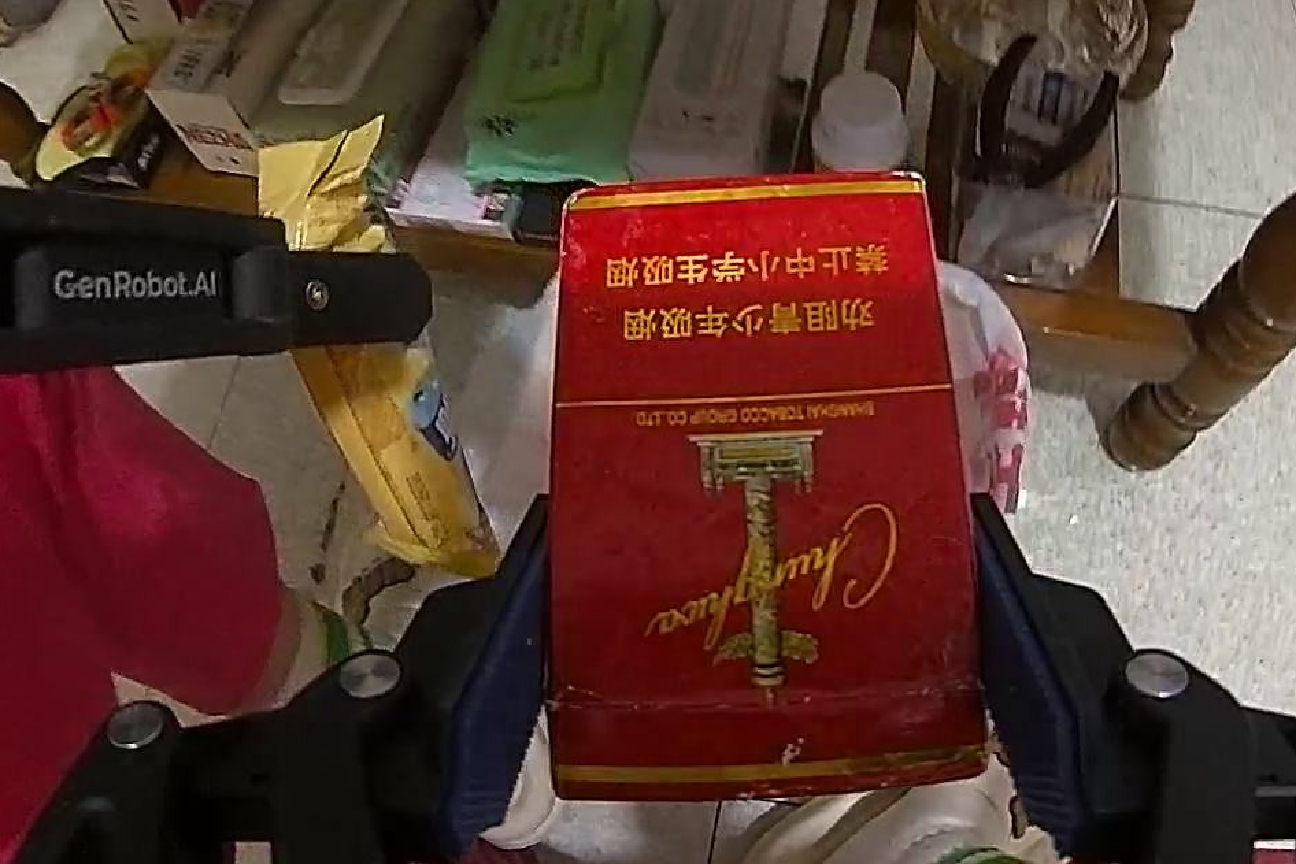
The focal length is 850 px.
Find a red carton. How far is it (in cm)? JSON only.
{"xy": [756, 514], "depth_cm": 10.2}
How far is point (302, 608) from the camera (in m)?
0.346
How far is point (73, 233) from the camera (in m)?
0.062
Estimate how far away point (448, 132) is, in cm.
48.3
